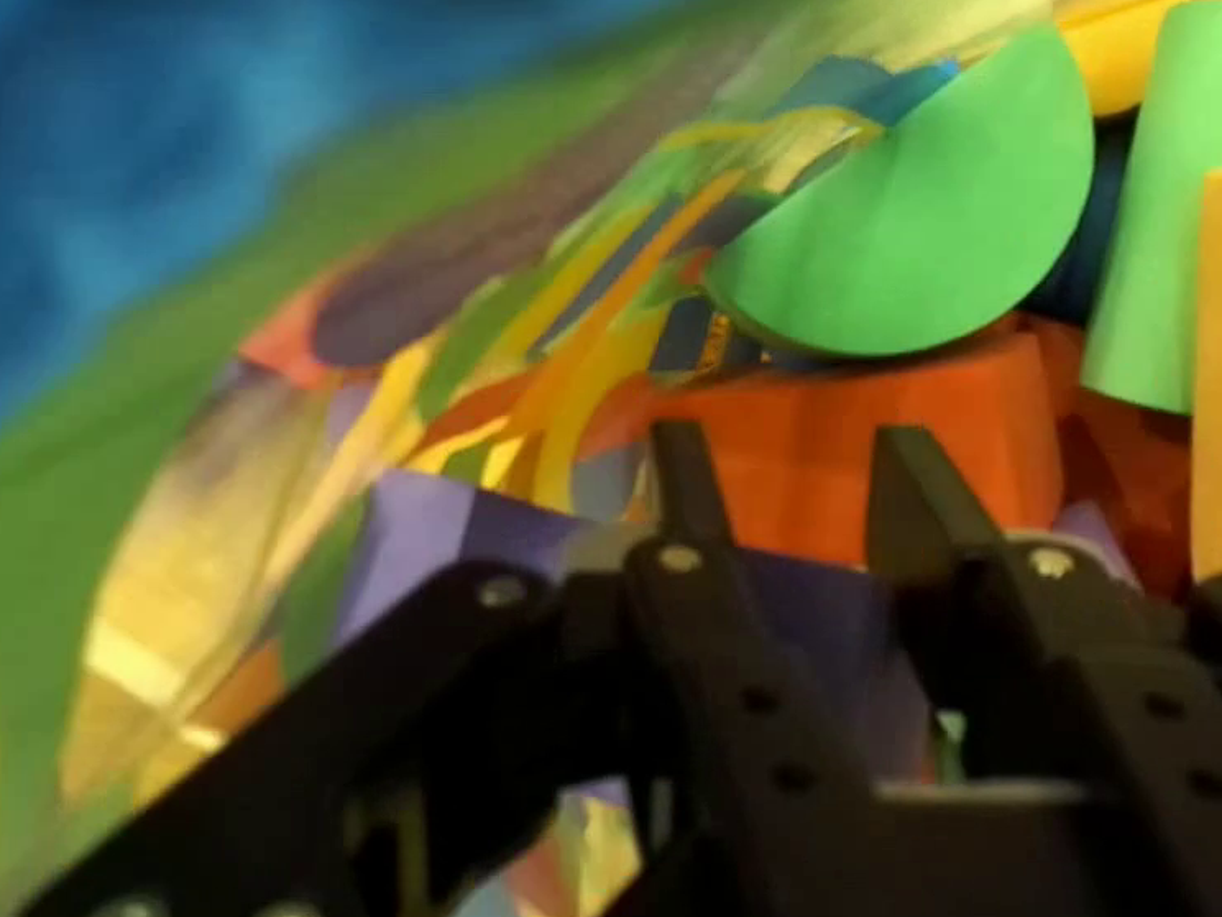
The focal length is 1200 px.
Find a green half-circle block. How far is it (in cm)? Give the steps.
Location: (912, 242)
Edge pixels: (871, 146), (993, 319)
Size in the image = √((993 − 871)² + (319 − 146)²) = 212 px
True size ≈ 4.7 cm
Distance = focal length × true size / size in the image = 1200 × 4.7 / 212 = 26.6 cm
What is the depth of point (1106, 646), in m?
0.105
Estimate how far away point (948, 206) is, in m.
0.265
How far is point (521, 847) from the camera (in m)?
0.119
